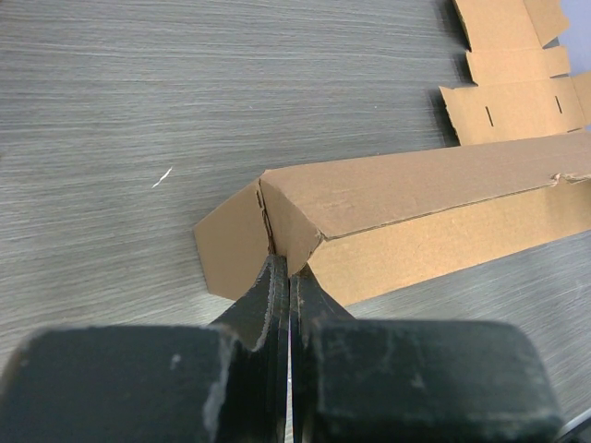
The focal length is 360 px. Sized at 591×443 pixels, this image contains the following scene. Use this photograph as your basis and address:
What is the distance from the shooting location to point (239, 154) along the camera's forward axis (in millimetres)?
346

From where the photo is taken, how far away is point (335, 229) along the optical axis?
5.21 inches

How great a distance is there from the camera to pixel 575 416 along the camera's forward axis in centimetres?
47.5

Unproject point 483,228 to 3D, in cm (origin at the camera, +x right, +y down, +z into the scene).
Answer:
(10.5, 0.3, 20.3)

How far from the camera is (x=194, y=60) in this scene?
34.4cm

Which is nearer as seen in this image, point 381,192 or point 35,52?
point 381,192

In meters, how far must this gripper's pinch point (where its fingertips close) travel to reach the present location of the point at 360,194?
0.045

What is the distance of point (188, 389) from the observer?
0.031 metres

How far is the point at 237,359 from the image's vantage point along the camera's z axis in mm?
40

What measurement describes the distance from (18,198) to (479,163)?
0.322 metres

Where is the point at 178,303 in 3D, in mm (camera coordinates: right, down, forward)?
(-99, 67, 303)

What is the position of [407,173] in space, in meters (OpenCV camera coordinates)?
(0.058, -0.026, 0.189)

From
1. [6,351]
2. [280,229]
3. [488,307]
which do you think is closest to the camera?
[280,229]

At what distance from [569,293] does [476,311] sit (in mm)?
189

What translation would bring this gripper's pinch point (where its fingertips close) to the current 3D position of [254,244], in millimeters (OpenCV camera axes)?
(-18, -8, 35)

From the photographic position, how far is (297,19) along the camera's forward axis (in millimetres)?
401

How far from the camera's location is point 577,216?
24.2 cm

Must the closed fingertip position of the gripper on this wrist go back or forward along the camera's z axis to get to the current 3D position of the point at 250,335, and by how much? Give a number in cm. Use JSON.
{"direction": "back", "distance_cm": 7.5}

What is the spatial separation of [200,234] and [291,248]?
16.4cm

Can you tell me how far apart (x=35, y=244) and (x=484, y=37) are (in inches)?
23.77

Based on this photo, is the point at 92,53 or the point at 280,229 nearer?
the point at 280,229

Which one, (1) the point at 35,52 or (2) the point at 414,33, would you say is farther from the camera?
(2) the point at 414,33

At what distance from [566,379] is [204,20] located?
62.3cm

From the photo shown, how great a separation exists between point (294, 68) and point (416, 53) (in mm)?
186

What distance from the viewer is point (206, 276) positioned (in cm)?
30.7

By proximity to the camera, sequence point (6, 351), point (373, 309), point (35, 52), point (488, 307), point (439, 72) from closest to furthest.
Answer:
point (6, 351)
point (35, 52)
point (373, 309)
point (488, 307)
point (439, 72)

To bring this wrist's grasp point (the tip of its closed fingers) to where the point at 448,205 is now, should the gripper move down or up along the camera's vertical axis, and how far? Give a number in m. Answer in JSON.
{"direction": "up", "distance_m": 0.027}
